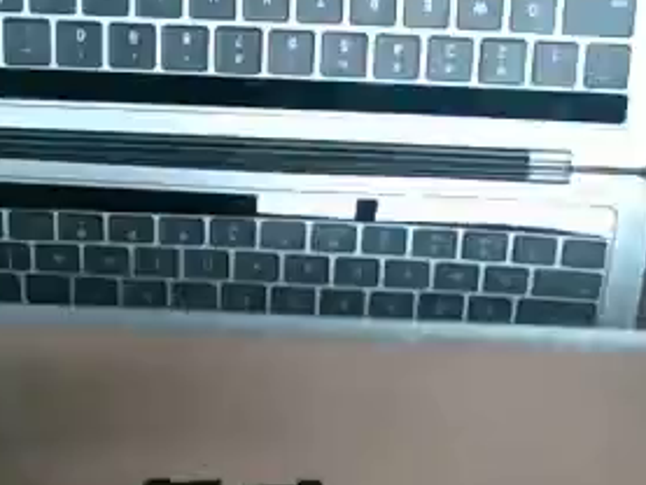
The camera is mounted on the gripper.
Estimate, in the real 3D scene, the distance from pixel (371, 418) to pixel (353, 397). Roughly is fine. Roughly 1 cm
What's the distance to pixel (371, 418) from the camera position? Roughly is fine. Roughly 36 cm
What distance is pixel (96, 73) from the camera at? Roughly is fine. Roughly 32 cm
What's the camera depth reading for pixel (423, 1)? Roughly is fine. Roughly 32 cm
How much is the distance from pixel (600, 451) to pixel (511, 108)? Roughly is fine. Roughly 14 cm
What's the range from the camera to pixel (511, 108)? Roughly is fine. Roughly 33 cm
